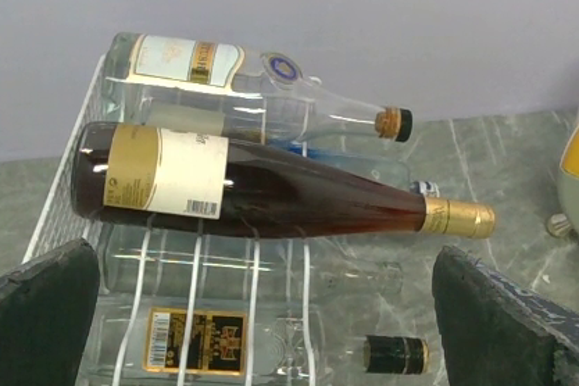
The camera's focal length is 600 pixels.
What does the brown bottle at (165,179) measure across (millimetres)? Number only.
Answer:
66
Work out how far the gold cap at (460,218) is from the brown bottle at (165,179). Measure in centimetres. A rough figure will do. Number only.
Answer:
23
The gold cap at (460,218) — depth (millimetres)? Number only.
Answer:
472
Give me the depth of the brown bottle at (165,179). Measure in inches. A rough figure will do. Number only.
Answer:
16
